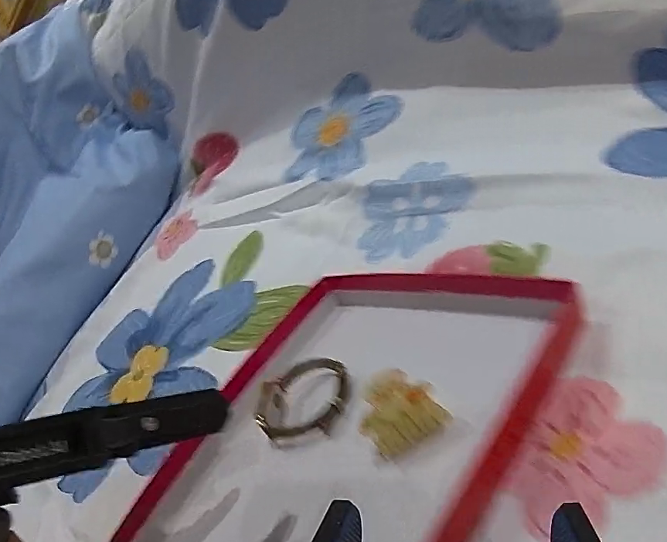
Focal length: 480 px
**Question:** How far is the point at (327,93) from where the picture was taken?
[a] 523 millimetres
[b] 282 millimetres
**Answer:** a

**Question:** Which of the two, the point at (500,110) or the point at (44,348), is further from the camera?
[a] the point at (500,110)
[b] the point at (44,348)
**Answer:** b

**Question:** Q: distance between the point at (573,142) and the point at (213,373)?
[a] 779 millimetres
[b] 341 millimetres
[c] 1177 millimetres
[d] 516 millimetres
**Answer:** b

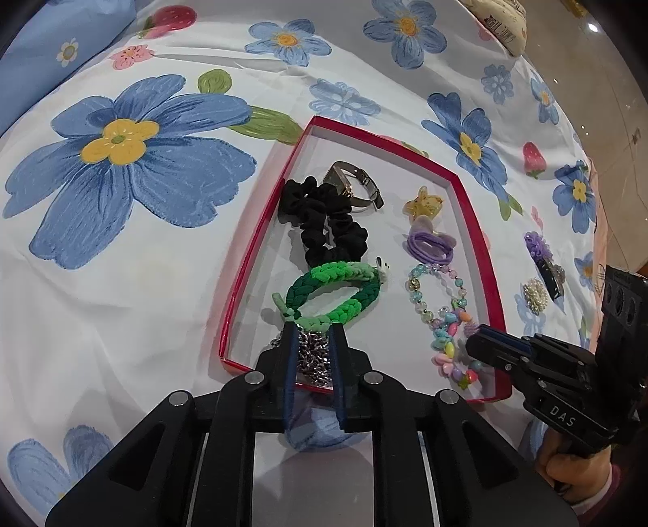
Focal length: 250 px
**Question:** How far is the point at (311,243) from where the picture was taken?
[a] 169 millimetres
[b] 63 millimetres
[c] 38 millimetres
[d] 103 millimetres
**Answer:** a

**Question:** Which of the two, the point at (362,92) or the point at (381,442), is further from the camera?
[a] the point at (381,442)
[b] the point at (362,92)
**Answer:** b

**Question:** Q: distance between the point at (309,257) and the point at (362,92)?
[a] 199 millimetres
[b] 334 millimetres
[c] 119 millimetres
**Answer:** b

